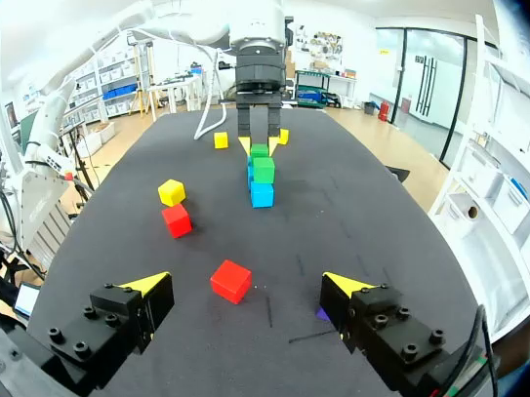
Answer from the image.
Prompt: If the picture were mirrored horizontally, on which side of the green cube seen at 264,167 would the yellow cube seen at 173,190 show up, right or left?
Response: right

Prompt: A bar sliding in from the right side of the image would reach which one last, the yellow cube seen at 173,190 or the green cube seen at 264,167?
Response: the yellow cube

